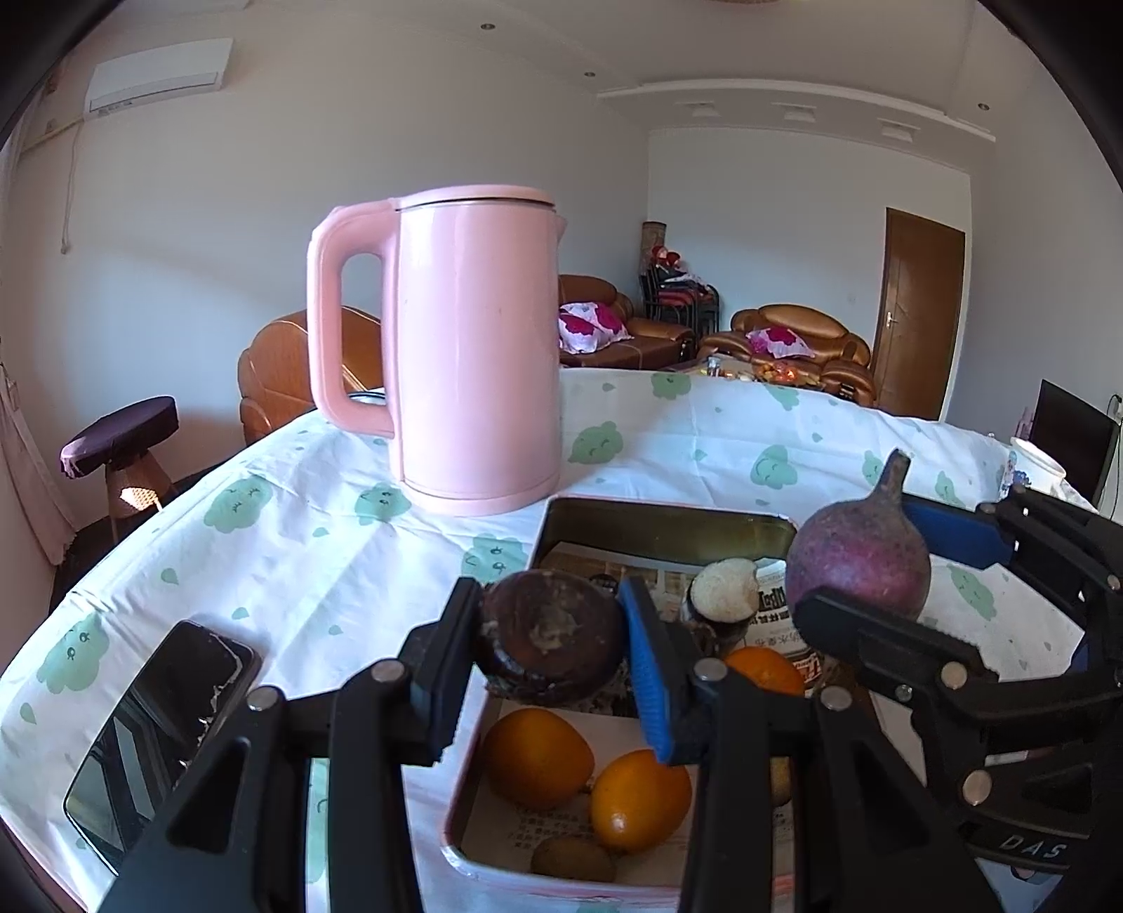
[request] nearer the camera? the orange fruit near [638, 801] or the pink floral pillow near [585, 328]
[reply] the orange fruit
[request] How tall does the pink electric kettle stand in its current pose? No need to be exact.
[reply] 21cm
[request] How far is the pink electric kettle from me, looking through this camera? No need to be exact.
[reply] 29cm
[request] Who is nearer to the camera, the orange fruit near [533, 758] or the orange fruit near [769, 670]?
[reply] the orange fruit near [533, 758]
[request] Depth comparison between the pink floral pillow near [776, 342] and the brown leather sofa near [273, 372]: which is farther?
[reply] the pink floral pillow
